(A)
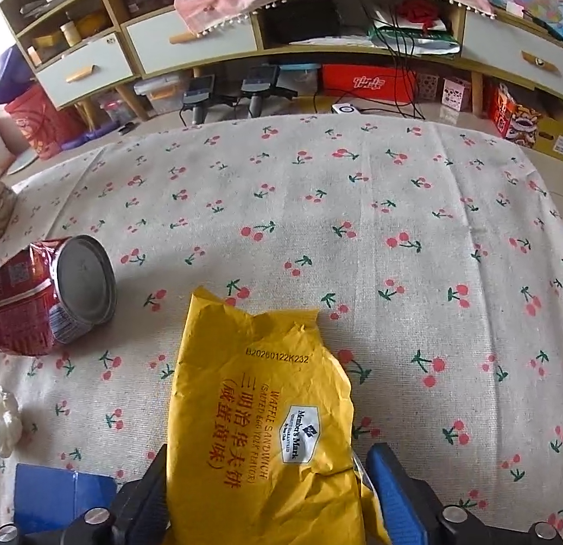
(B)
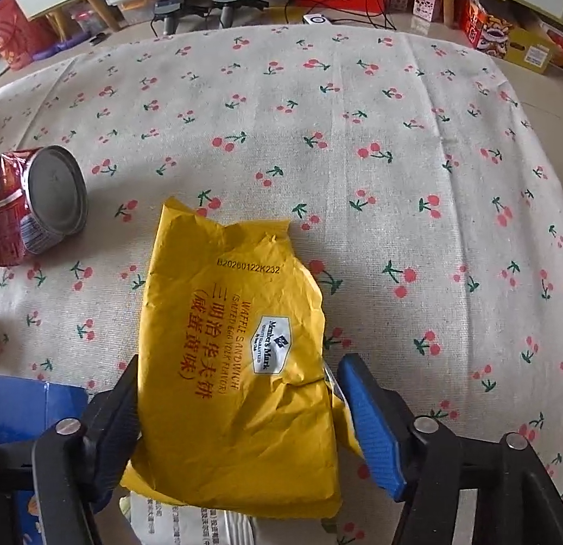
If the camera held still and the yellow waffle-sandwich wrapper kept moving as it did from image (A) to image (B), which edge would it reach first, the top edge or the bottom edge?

The top edge.

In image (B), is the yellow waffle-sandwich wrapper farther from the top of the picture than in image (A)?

No.

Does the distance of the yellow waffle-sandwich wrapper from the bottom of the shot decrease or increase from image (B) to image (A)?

Decrease.

